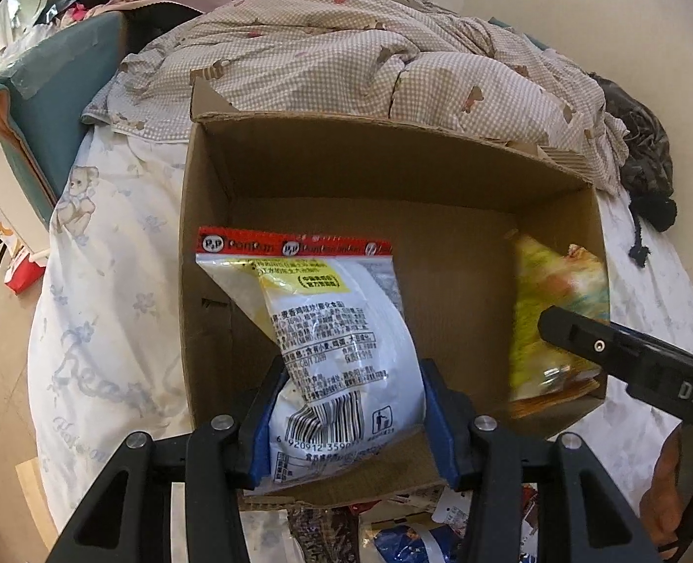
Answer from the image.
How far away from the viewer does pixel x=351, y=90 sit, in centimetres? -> 38.2 centimetres.
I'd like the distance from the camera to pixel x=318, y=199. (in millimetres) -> 226 millimetres.
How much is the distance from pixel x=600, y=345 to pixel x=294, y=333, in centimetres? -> 13.1 centimetres.
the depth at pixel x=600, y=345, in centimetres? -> 9.9 centimetres.
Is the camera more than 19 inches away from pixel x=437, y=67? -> Nope.
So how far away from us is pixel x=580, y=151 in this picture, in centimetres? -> 41.3 centimetres.
